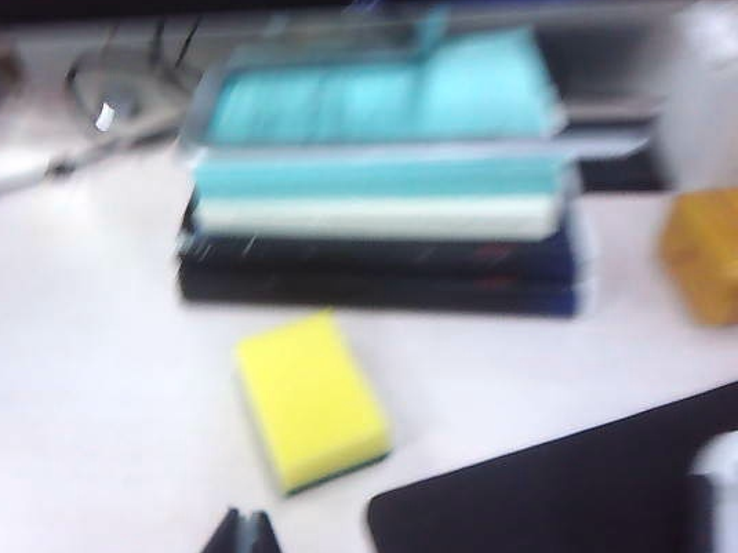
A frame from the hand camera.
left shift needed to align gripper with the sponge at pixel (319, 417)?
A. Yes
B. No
B
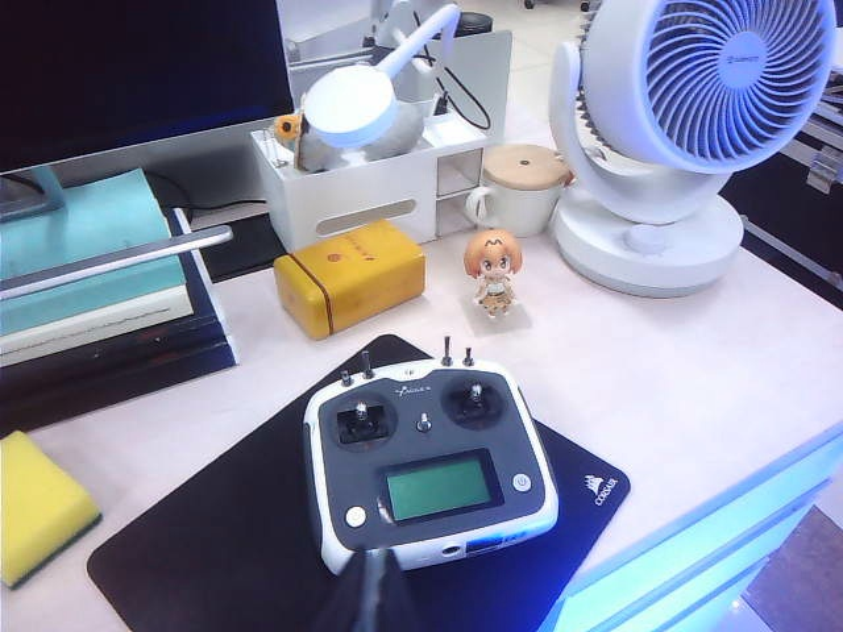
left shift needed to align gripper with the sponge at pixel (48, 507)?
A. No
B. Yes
B
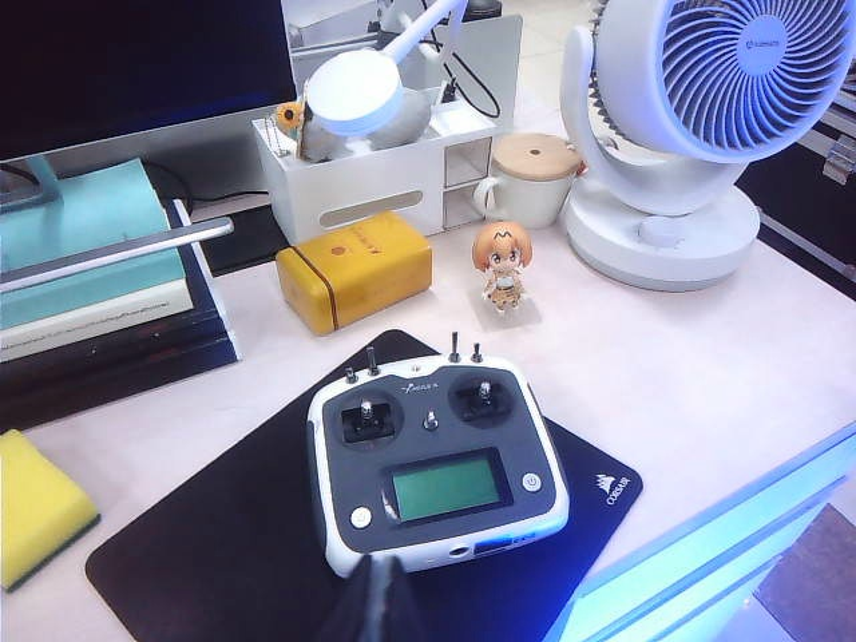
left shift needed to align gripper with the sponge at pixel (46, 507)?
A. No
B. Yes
B
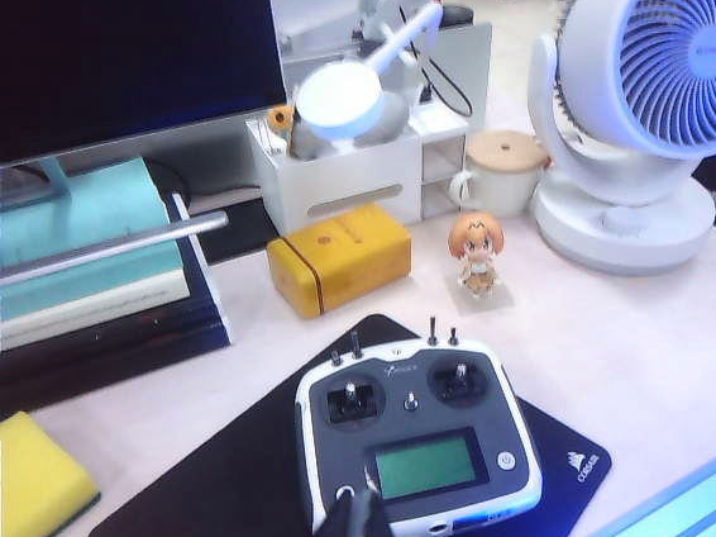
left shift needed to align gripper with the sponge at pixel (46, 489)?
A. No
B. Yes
B
